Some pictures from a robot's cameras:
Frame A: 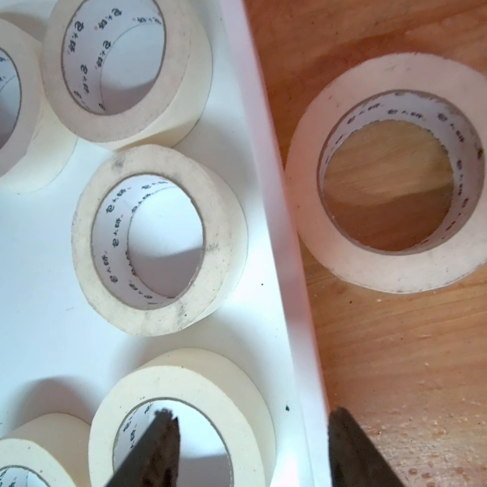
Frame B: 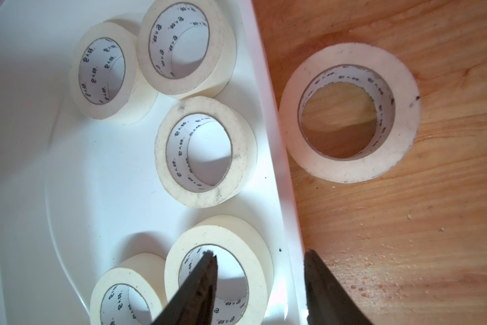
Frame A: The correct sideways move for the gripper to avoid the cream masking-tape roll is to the left.
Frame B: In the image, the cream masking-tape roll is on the right.
